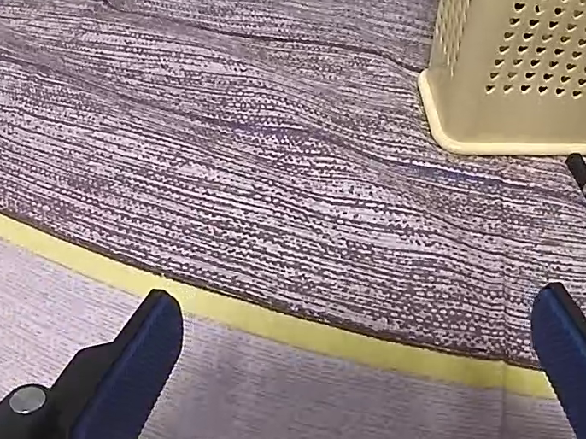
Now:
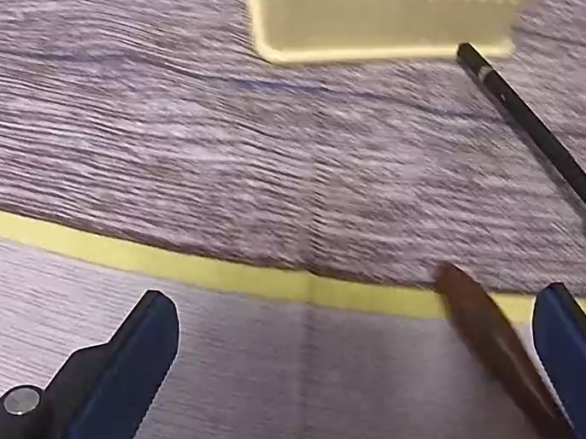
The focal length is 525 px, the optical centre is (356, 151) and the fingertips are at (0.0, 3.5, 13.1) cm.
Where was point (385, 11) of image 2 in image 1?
[560, 110]
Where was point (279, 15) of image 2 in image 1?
[467, 108]
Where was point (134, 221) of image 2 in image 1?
[332, 305]
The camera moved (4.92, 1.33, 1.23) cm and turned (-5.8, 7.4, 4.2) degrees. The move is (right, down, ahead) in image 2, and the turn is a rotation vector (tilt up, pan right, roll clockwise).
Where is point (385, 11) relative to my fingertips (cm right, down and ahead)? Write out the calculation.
Match in image 1: (560, 110)
Lens distortion: too large to triangulate
Depth by eye: about 22.6 cm
Right of the camera: about 1.3 cm
Down from the camera: about -6.2 cm
From the fingertips = (right, down, depth) - fingertips = (1.3, -6.2, 22.6) - (0.0, 3.5, 13.1) = (1.3, -9.7, 9.5) cm
If I closed now, would that point be between the fingertips? no
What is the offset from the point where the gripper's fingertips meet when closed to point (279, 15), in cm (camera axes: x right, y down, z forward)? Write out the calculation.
Match in image 1: (467, 108)
Lens distortion: small
Without the rotation = (467, 108) rotated by (5.8, -7.4, -4.2) degrees = (393, 50)
Shift in x = 393 - 279 = 114 px
Pixels from centre = 393 - 356 = 37 px
Depth = (focal length * move right - pixels from centre * move ahead) / shift = (525 * 4.92 - 37 * 1.23) / 114 = (2583 - 45.51) / 114 = 2537.49 / 114 = 22.3 cm
Right of the camera: about -3.3 cm
Down from the camera: about -5.9 cm
From the fingertips = (right, down, depth) - fingertips = (-3.3, -5.9, 22.3) - (0.0, 3.5, 13.1) = (-3.3, -9.4, 9.2) cm
If I closed now, would that point be between the fingertips? no
